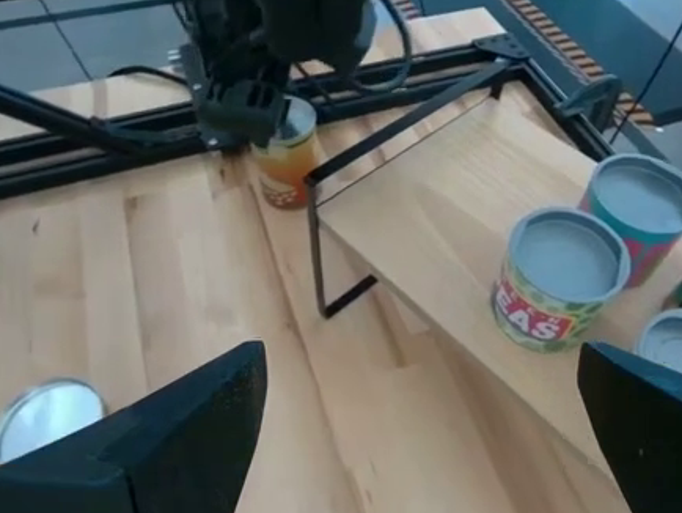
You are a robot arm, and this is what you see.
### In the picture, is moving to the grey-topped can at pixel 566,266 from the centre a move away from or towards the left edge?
away from

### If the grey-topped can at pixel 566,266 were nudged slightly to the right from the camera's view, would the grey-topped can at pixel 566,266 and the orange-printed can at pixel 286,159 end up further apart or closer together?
further apart

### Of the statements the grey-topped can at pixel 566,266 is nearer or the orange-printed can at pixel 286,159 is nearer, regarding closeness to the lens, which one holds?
the grey-topped can is nearer

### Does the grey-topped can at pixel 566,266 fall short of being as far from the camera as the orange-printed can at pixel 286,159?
yes

